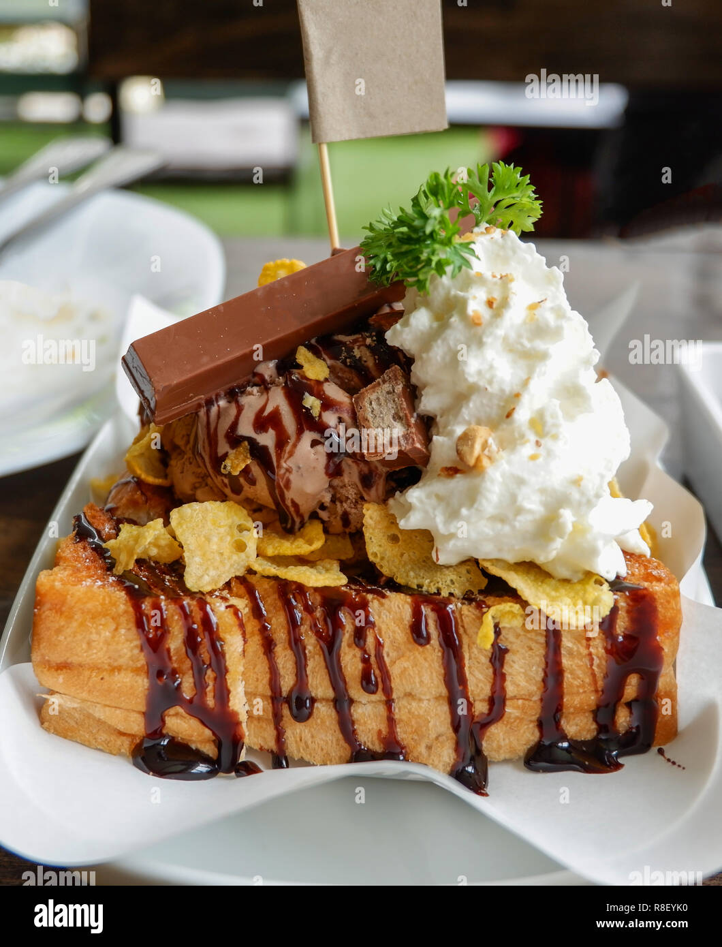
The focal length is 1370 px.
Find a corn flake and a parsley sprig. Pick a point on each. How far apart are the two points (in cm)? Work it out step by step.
Corn flake: at (556, 592), depth ≈ 26.5 cm
Parsley sprig: at (436, 229), depth ≈ 26.1 cm
Gap in the image plane ≈ 7.3 cm
Depth gap = 26.5 - 26.1 = 0.4 cm
Straight-line distance = √(gap in the image plane² + depth gap²) = √(7.3² + 0.4²) = 7.3 cm
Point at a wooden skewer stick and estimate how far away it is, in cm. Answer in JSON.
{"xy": [328, 194], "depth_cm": 30.9}
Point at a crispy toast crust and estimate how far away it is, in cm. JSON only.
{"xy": [354, 659], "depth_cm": 27.0}
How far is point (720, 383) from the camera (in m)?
0.380
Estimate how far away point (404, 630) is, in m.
0.268
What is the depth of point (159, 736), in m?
0.274
